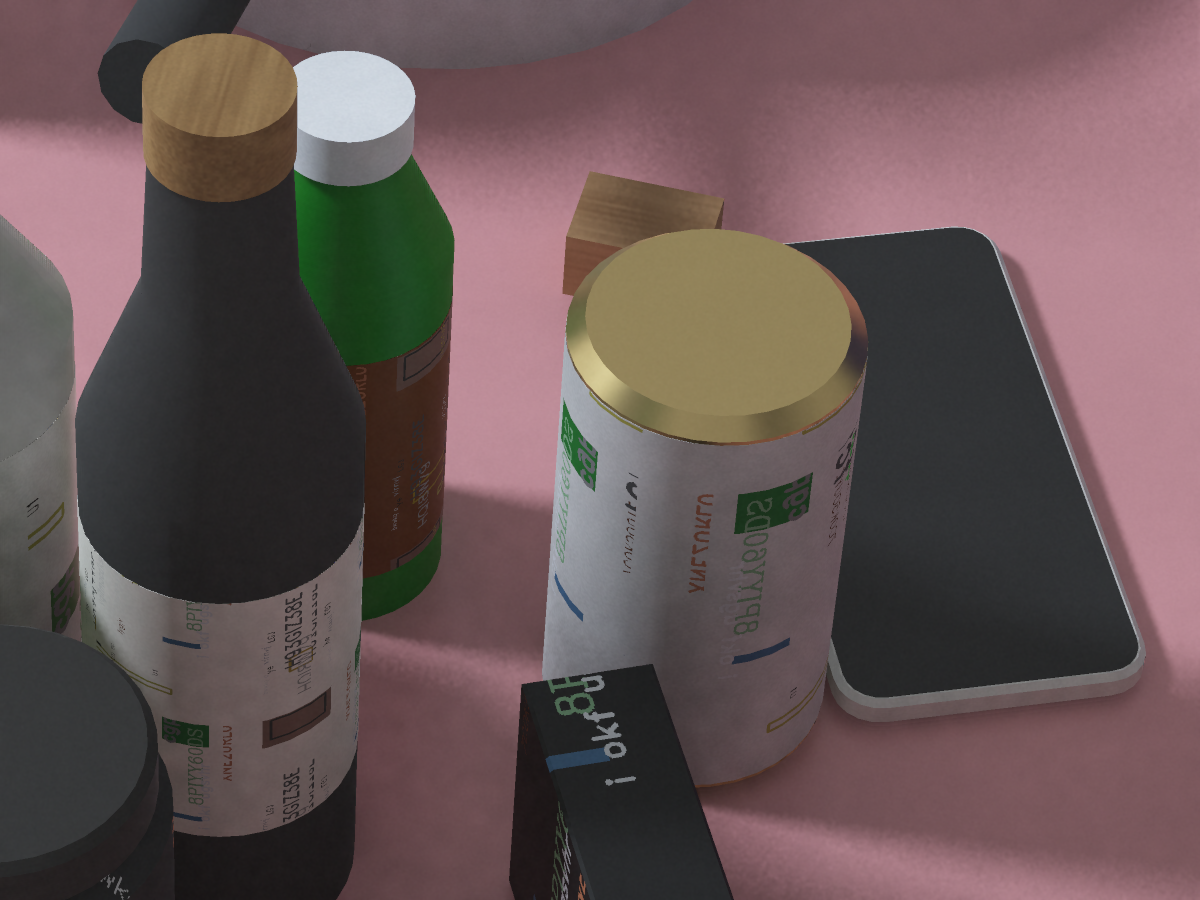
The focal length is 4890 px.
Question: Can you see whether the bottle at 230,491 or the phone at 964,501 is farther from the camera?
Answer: the phone

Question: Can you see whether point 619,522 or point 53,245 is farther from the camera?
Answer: point 53,245

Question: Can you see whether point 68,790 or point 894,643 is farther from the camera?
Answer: point 894,643

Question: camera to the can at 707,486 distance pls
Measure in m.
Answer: approximately 1.052 m

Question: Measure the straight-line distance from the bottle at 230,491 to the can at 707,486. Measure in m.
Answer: approximately 0.117 m

